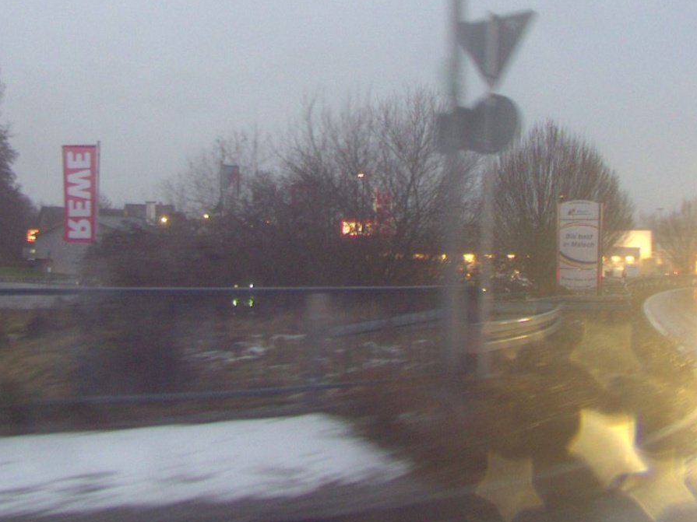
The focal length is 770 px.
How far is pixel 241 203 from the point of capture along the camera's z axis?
19.7 meters

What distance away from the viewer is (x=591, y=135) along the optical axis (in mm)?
34152

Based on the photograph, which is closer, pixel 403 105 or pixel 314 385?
pixel 314 385

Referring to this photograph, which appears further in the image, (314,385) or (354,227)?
(354,227)

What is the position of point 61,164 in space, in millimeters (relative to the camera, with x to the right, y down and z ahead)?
(-11874, -3882, 30714)

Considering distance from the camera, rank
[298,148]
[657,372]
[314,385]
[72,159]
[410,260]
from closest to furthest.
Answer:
[657,372], [314,385], [410,260], [298,148], [72,159]

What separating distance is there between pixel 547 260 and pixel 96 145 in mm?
18351

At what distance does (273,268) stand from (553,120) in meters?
17.6

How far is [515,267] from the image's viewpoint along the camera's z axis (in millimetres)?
24030

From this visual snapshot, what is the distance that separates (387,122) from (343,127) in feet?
5.33

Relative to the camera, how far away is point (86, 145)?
3103 cm

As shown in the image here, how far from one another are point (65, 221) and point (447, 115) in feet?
89.1

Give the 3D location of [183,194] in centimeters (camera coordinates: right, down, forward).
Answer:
(-459, -179, 2097)

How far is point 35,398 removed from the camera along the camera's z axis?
13.4m

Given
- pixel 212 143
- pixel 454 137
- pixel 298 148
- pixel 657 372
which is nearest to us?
pixel 454 137

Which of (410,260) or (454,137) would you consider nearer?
(454,137)

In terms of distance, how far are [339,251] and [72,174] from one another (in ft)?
47.2

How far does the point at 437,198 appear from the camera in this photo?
22.2 metres

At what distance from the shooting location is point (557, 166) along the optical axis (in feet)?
113

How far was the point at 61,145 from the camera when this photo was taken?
30.7m

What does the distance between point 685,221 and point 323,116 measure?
174 feet

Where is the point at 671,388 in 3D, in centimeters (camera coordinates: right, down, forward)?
(342, 132, 900)

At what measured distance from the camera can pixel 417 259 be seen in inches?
830
